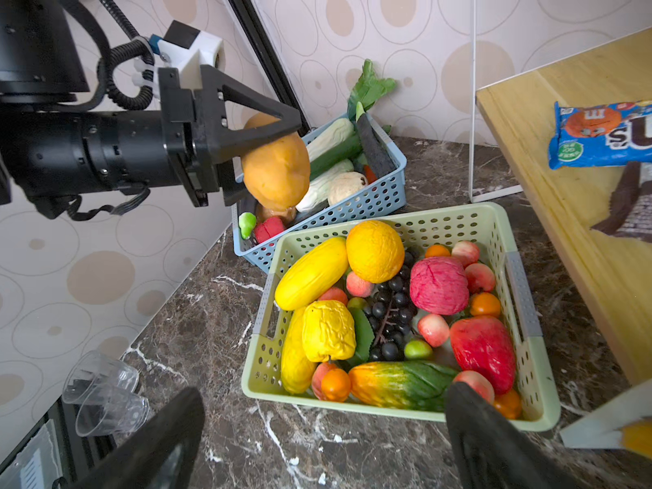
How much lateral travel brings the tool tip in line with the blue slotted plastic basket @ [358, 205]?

Right: 2.3 in

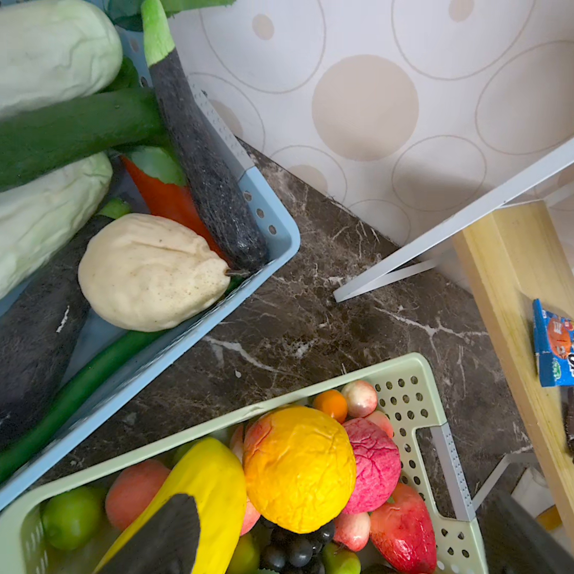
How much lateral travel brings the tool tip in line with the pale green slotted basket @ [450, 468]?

Right: 4.0 in

